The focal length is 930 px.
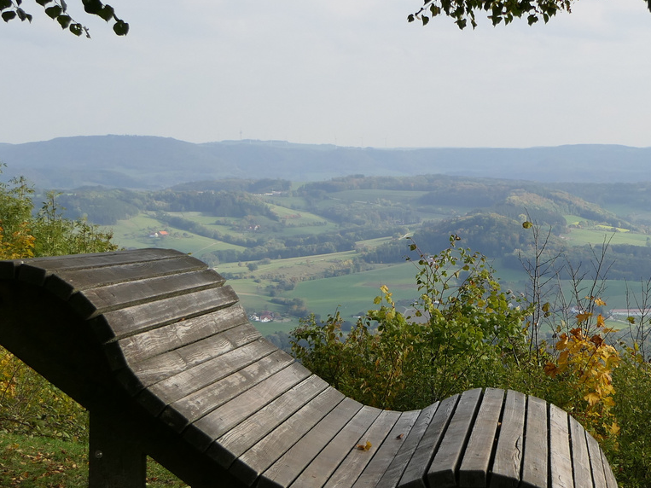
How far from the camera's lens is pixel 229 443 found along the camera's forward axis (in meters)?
2.94

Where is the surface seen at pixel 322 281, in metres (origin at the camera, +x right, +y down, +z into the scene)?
(-0.03, 2.27, 55.09)

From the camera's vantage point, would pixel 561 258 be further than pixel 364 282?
No

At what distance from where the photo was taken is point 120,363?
114 inches

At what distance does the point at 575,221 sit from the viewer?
60.4 m

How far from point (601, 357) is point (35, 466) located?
5499 millimetres

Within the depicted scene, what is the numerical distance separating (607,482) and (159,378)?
1733 mm

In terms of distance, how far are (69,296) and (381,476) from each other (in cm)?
113

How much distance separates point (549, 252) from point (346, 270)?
43.2 meters

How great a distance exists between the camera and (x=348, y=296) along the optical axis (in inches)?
1903

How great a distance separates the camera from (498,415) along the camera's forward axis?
3.58m

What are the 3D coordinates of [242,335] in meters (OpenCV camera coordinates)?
(-0.34, 0.39, 3.99)

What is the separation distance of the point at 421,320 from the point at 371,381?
1060mm

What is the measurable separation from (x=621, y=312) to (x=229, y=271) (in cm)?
5219

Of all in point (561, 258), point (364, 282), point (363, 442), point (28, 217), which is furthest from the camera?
point (364, 282)

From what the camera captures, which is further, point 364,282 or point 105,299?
point 364,282

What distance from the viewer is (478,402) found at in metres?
3.88

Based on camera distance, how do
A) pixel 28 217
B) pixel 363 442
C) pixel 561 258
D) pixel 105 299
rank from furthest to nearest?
pixel 28 217 → pixel 561 258 → pixel 363 442 → pixel 105 299

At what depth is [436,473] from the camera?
2794 millimetres

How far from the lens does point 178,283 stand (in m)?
3.77

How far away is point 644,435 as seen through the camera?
10450 millimetres

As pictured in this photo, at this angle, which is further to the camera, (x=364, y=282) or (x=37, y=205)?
(x=364, y=282)

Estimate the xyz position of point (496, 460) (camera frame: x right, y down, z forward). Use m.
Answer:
(0.55, 0.69, 2.89)
